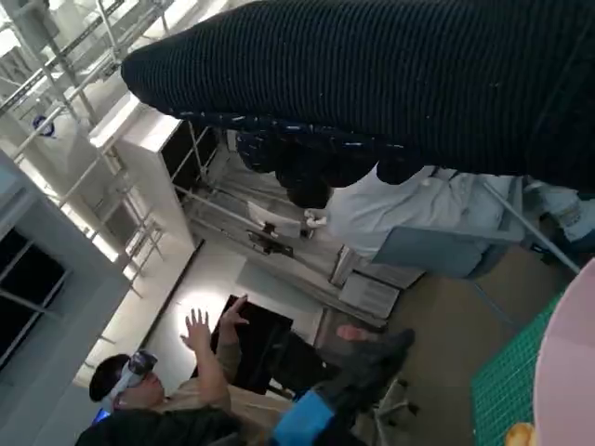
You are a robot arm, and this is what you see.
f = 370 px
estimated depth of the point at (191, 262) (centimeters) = 471
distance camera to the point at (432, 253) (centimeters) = 135
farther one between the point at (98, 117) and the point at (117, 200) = point at (117, 200)
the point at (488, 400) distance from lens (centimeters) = 49
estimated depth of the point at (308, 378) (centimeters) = 269
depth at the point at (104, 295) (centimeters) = 336
